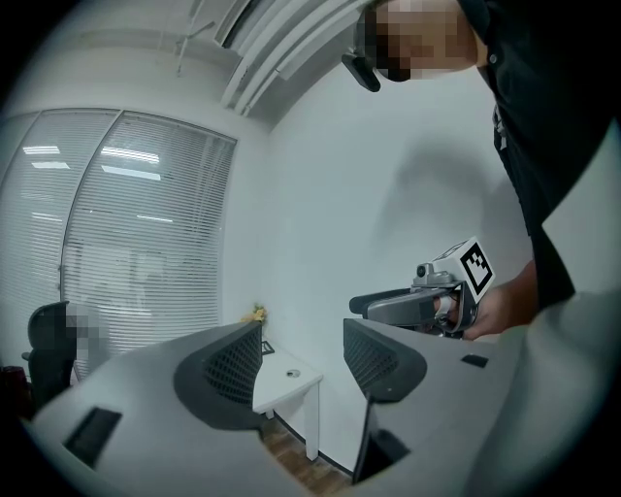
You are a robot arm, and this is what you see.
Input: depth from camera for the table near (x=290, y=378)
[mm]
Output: roughly 522 mm
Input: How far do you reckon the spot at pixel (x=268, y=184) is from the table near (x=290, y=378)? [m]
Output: roughly 1.282 m
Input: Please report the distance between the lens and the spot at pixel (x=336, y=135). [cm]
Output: roughly 64.5 cm
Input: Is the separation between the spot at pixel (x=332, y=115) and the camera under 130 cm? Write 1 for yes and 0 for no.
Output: 1
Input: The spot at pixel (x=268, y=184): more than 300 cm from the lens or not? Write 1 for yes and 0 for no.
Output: 0
